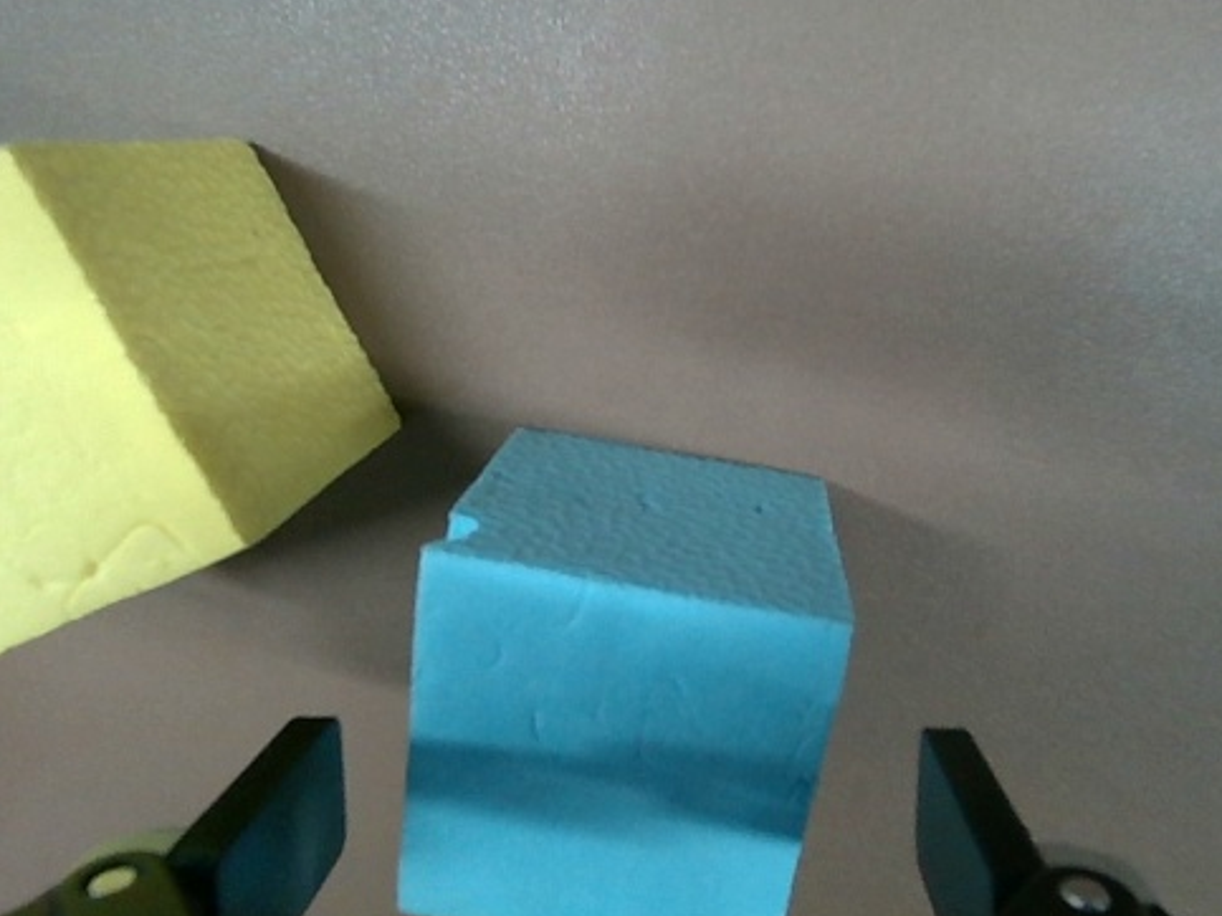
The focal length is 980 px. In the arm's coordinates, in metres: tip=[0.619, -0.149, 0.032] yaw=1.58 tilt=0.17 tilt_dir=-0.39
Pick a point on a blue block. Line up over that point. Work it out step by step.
Blue block: at (638, 618)
Spot straight below the gripper: (632, 779)
Error right in the image: about 0.005 m
Error up in the image: about 0.041 m
Image right, in the arm's axes = (cos(yaw), sin(yaw)) = (cos(1.58), sin(1.58)) = (-0.009, 1.000)
Image up, in the arm's axes = (-sin(yaw), cos(yaw)) = (-1.000, -0.009)
Move = error right * image right + error up * image up = 0.005 * (-0.009, 1.000) + 0.041 * (-1.000, -0.009) = (-0.041, 0.005) m
Goal = tip + move = (0.619, -0.149) + (-0.041, 0.005) = (0.578, -0.144) m
Distance to move = sqrt((-0.041)^2 + 0.005^2) = 0.041 m
Lined up already (within 0.02 m)? 0.041 >= 0.02, so no
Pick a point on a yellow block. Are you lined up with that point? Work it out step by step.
Yellow block: at (125, 378)
Spot straight below the gripper: (632, 779)
Error right in the image: about -0.062 m
Error up in the image: about 0.074 m
Image right, in the arm's axes = (cos(yaw), sin(yaw)) = (cos(1.58), sin(1.58)) = (-0.009, 1.000)
Image up, in the arm's axes = (-sin(yaw), cos(yaw)) = (-1.000, -0.009)
Move = error right * image right + error up * image up = -0.062 * (-0.009, 1.000) + 0.074 * (-1.000, -0.009) = (-0.073, -0.063) m
Goal = tip + move = (0.619, -0.149) + (-0.073, -0.063) = (0.546, -0.212) m
Distance to move = sqrt((-0.073)^2 + (-0.063)^2) = 0.096 m
Lined up (within 0.02 m)? 0.096 >= 0.02, so no
